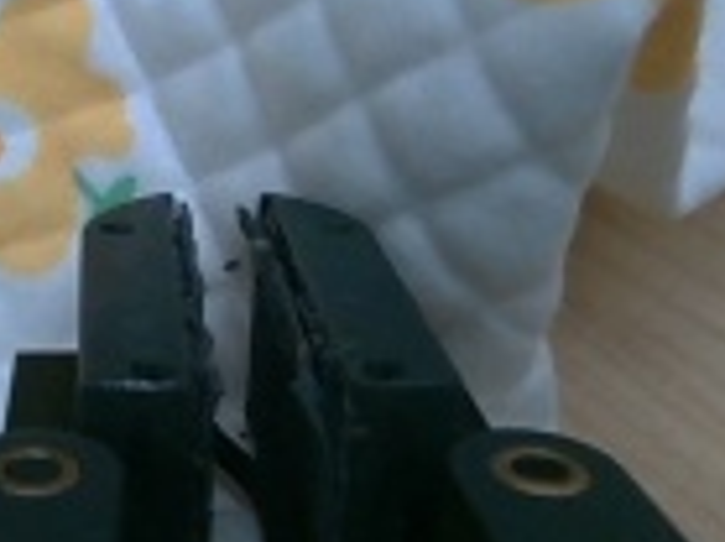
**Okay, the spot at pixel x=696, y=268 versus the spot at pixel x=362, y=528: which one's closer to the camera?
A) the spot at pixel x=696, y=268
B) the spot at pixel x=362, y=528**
B) the spot at pixel x=362, y=528

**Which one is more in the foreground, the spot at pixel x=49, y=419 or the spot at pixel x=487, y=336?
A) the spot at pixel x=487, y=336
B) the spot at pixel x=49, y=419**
B) the spot at pixel x=49, y=419

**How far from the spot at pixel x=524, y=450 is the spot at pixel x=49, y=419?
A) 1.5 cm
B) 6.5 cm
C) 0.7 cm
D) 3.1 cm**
D) 3.1 cm

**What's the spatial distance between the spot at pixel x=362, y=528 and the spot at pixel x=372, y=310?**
1.5 cm

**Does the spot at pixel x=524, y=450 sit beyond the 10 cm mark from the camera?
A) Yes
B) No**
B) No

